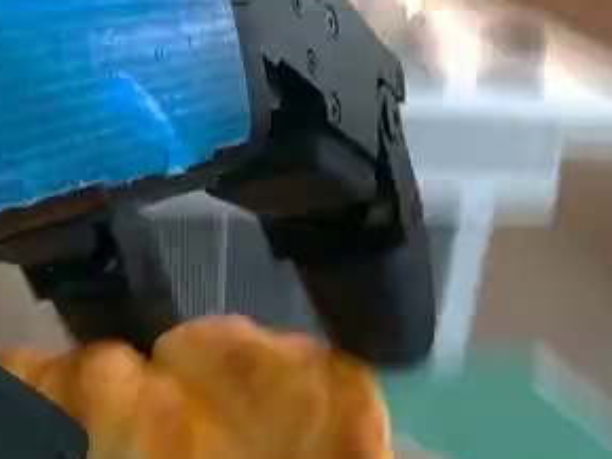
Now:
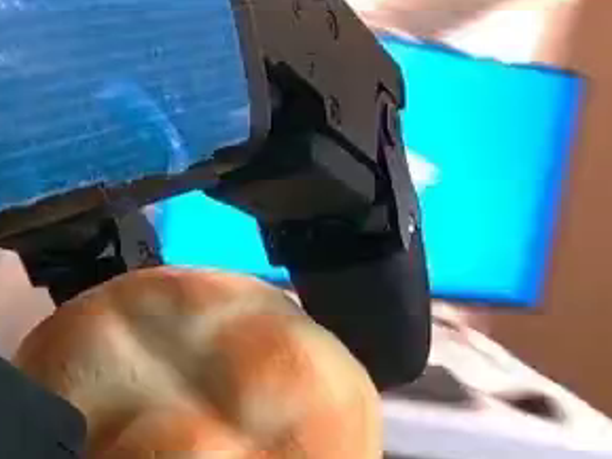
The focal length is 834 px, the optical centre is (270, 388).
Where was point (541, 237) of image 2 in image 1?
out of view
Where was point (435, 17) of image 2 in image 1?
out of view
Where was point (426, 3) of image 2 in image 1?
out of view
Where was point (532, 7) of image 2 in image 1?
out of view
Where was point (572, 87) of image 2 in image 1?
out of view
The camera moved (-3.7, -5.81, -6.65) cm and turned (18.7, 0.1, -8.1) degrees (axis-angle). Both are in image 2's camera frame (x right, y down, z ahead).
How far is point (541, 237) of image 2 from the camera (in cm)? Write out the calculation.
Same point in image 1: out of view, so can't triangulate
Depth by eye ≈ 127.0 cm
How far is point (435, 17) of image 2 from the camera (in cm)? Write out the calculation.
Same point in image 1: out of view, so can't triangulate
Depth by eye ≈ 388.1 cm
